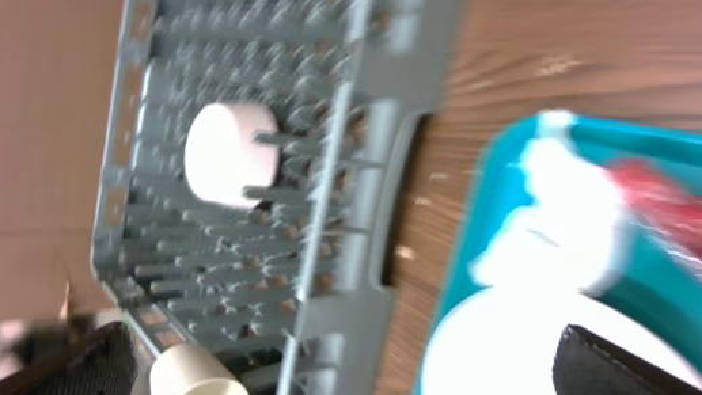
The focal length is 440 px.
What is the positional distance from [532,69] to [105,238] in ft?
2.129

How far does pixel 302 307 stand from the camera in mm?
327

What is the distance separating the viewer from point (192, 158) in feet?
1.522

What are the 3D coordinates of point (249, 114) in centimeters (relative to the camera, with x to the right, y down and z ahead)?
(-10.1, -8.2, 43.4)

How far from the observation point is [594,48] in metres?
0.292

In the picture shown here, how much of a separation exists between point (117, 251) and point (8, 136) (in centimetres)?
22.4

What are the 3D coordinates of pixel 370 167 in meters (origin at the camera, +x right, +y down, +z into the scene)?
(0.014, -0.023, 0.337)

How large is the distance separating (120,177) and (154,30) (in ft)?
0.749

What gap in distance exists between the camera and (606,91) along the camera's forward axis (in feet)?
0.940

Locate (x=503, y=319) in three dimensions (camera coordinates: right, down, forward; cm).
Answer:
(10.8, 8.6, 31.6)

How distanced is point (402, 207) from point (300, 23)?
9.39 inches

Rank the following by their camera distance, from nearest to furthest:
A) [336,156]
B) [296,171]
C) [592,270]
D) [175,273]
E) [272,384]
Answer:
1. [592,270]
2. [336,156]
3. [272,384]
4. [296,171]
5. [175,273]

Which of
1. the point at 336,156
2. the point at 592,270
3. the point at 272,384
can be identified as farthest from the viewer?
the point at 272,384

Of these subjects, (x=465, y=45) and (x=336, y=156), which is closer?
(x=336, y=156)

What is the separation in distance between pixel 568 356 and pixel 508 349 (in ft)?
0.810

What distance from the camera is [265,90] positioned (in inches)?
20.32

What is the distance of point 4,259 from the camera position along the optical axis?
0.657m

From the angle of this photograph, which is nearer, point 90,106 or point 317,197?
point 317,197

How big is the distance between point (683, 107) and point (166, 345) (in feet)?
1.730

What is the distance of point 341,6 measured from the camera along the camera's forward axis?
433mm

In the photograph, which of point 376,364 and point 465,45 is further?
point 376,364

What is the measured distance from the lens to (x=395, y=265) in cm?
39.7

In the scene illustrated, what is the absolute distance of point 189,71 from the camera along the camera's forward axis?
24.97 inches
